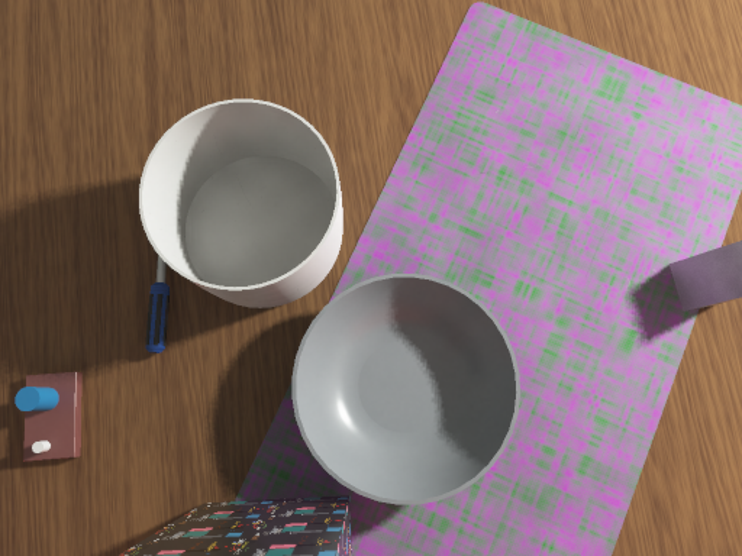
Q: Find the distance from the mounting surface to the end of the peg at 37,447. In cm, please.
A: 1.0 centimetres.
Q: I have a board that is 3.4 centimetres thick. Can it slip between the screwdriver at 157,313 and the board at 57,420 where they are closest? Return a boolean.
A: True
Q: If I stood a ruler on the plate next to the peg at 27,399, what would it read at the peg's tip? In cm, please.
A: 2.8 centimetres.
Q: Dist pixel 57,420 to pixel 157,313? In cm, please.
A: 11.0 centimetres.
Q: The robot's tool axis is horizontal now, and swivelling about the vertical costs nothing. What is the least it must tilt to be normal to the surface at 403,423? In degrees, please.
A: 90 deg.
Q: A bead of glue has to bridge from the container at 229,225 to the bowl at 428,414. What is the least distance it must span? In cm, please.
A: 2.2 centimetres.
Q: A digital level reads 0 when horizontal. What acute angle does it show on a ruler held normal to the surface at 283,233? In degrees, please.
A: 90 deg.
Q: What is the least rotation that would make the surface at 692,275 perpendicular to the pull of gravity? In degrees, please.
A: 63 deg.
